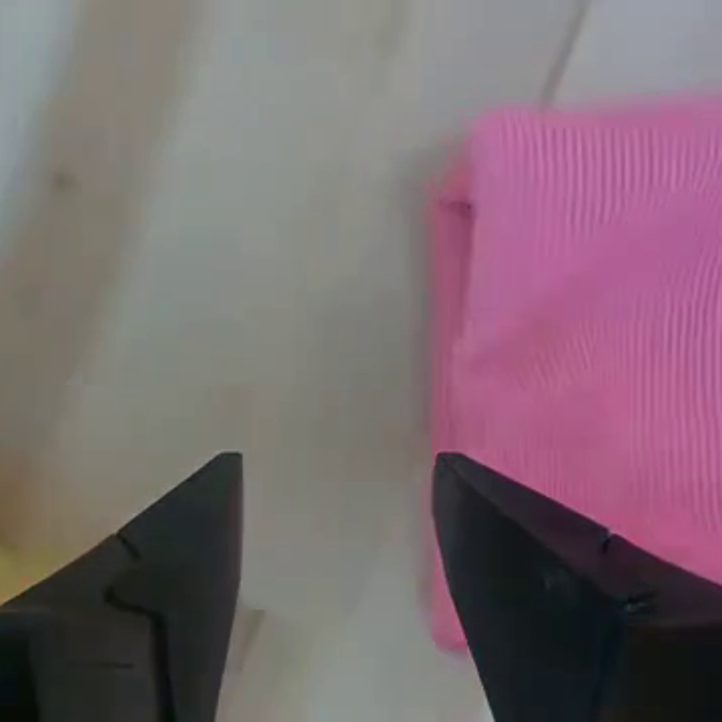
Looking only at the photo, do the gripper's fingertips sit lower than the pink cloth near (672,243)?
yes
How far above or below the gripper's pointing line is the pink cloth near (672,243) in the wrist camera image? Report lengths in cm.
2.7 up
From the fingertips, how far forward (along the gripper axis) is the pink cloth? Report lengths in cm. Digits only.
7.2
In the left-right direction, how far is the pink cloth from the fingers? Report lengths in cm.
9.1 to the right
